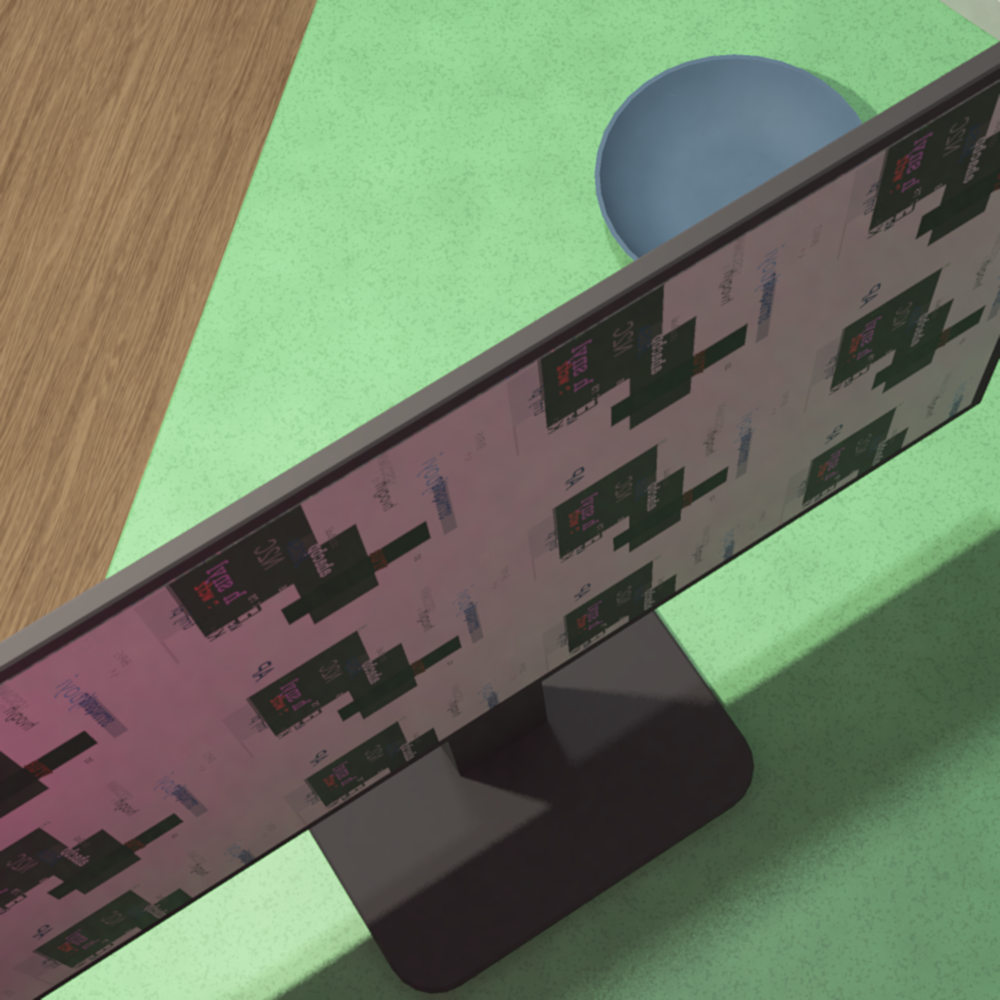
Estimate how far from the lens the monitor at (501, 582) is. In cm, please.
74.0 centimeters

How big is the depth gap between the spot at pixel (128, 98) and the spot at pixel (251, 831), in cm?
110.4 centimeters

Along the viewing direction, how far away is the spot at pixel (562, 428), in cm?
64.2 centimeters

If I'm looking through this camera, how far away is the spot at pixel (108, 863), in cm?
75.0 centimeters

Estimate how far from the lens the spot at pixel (294, 678) is. In cm, please.
69.6 centimeters

